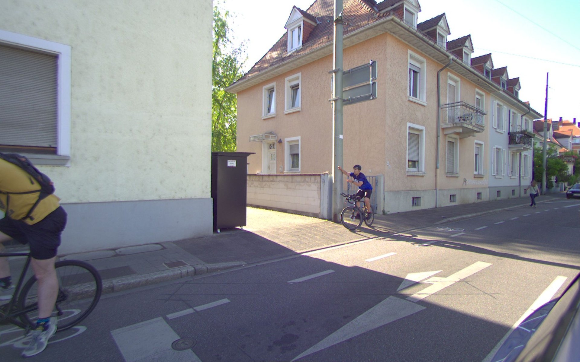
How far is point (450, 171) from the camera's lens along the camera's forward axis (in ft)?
52.2

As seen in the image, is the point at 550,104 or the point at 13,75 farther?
the point at 550,104

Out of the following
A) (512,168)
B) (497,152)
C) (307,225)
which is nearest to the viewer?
(307,225)

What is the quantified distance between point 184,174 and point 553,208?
18750mm

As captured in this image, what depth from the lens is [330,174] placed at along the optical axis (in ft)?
32.6

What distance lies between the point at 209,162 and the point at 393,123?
8418 millimetres

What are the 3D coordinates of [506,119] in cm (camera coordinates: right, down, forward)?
(1641, -419, 2232)

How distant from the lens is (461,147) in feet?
55.9

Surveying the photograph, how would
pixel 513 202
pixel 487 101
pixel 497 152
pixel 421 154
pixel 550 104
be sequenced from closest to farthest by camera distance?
pixel 421 154
pixel 513 202
pixel 487 101
pixel 497 152
pixel 550 104

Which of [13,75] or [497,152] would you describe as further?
[497,152]

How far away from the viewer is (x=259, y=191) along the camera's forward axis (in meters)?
13.0

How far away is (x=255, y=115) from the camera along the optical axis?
19232mm

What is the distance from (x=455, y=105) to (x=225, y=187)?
15.0m

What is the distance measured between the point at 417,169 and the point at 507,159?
14.1 m

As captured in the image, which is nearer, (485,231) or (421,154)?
(485,231)

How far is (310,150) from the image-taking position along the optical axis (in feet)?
50.5

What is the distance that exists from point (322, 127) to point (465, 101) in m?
7.07

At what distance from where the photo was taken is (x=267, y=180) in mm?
12497

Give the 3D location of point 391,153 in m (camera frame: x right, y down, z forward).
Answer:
(4.34, -0.94, 12.35)

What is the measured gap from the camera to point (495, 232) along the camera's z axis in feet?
28.5

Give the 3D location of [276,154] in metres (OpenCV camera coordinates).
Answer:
(-0.56, -1.28, 17.56)

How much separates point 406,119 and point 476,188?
356 inches

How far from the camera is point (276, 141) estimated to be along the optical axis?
1759cm
